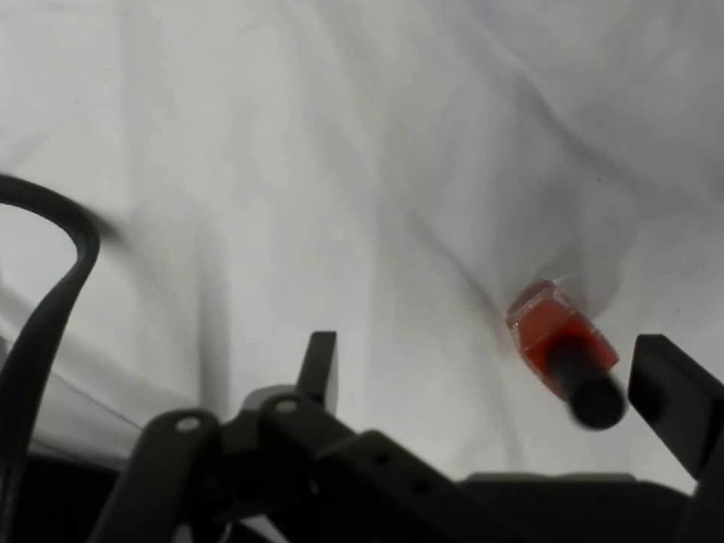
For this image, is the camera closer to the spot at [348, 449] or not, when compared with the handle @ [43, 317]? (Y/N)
Y.

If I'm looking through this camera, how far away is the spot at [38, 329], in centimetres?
Roughly 20.1 cm.

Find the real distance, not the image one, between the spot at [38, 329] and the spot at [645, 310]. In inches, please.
~9.3 in

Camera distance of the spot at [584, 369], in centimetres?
That's 17.2 cm.

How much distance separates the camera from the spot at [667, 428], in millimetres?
Depth: 137 mm.

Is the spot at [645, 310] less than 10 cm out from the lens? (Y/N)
N.

